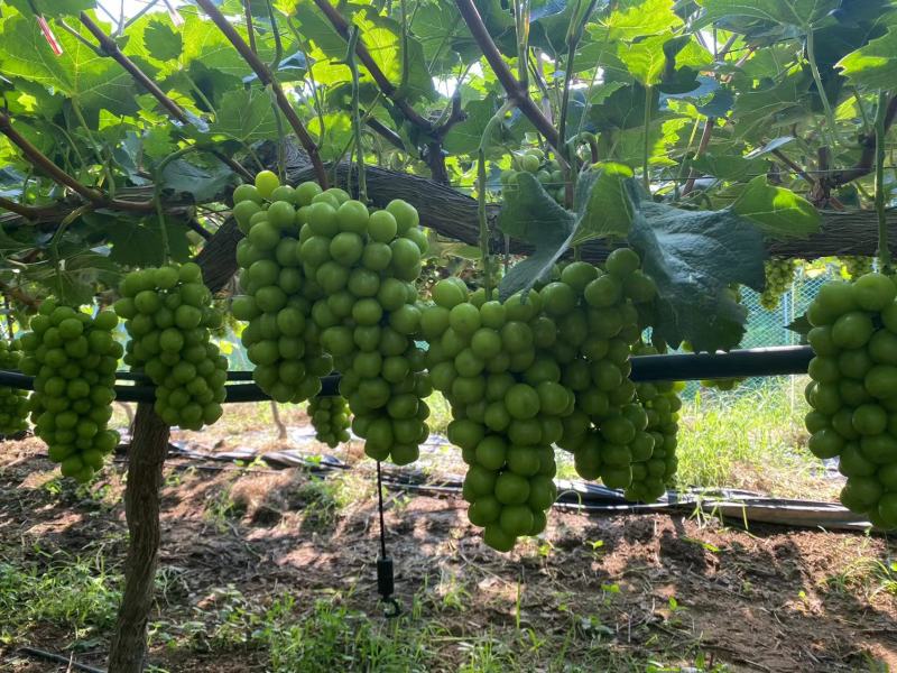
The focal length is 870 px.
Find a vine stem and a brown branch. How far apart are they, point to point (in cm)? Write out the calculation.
Vine stem: at (481, 193), depth ~ 63.3 cm
Brown branch: at (151, 88), depth ~ 93.5 cm
Offset in the image plane ~ 37.9 cm
Depth offset = 93.5 - 63.3 = 30.2 cm
Distance = sqrt(offset in the image plane**2 + depth offset**2) = sqrt(37.9**2 + 30.2**2) = 48.5 cm
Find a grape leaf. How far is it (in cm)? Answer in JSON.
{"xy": [697, 272], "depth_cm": 56.2}
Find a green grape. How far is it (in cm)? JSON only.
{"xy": [369, 317], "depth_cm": 64.6}
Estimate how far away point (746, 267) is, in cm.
58.0
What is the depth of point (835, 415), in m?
0.632
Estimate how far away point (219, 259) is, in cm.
118.6
